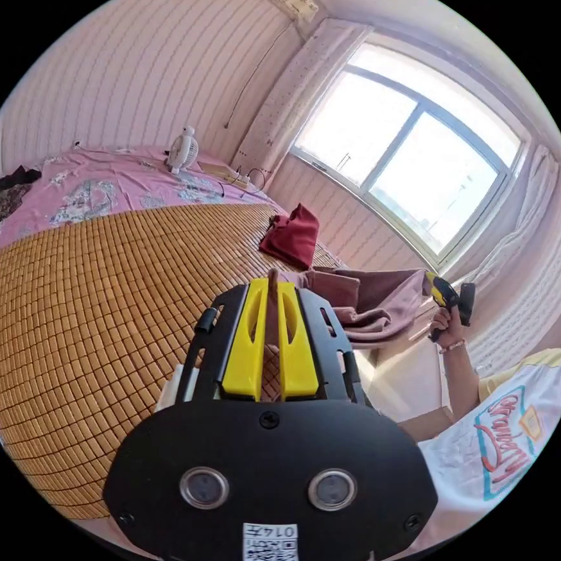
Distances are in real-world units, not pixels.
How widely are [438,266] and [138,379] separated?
2006mm

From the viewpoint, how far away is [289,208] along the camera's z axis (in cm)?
176.7

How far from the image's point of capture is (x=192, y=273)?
50.3cm

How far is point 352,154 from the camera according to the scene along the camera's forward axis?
54.99 inches

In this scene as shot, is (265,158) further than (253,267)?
Yes

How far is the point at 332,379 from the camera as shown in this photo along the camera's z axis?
0.063 meters

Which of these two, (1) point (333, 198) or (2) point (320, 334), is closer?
(2) point (320, 334)

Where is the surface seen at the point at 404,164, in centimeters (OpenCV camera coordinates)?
(110.6, -102.0, 117.2)

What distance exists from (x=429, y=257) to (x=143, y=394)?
1.965m

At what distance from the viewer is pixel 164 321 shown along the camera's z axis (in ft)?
1.203

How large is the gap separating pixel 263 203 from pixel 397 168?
1.262 metres

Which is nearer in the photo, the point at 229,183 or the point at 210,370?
the point at 210,370

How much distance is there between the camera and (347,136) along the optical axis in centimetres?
135.4

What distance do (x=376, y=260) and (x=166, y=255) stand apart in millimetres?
1581

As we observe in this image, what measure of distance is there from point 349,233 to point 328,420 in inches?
67.02

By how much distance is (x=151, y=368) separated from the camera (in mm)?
285

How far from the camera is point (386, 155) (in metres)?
1.223

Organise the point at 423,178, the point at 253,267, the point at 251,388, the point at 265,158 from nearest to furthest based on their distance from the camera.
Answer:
the point at 251,388 < the point at 253,267 < the point at 423,178 < the point at 265,158

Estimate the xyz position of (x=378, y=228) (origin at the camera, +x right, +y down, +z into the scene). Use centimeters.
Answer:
(86.5, -45.3, 141.8)

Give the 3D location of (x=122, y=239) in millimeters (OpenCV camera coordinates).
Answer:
(-510, -132, 436)

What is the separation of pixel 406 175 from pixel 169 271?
6.091 ft

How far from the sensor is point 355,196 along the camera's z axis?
144.3 cm

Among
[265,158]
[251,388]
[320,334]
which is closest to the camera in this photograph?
[251,388]
